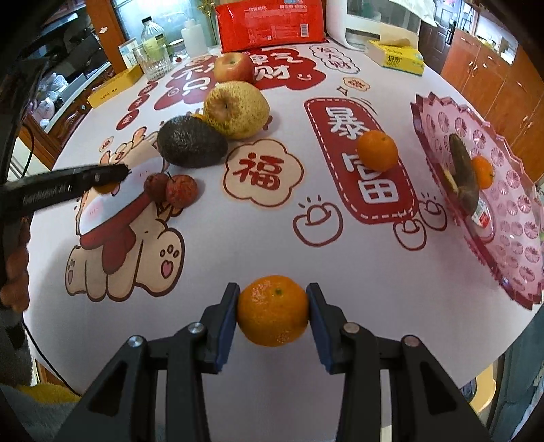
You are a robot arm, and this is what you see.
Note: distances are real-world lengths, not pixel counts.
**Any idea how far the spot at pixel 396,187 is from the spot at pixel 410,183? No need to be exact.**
24 mm

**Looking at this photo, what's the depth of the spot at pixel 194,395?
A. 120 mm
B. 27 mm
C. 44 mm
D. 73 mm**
C. 44 mm

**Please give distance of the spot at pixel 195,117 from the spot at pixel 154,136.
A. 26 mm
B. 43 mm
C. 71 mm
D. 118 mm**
D. 118 mm

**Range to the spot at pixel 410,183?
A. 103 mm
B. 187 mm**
B. 187 mm

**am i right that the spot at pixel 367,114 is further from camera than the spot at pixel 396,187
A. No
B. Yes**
B. Yes

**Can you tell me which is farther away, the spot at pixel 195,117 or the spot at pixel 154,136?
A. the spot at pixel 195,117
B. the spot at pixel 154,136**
B. the spot at pixel 154,136

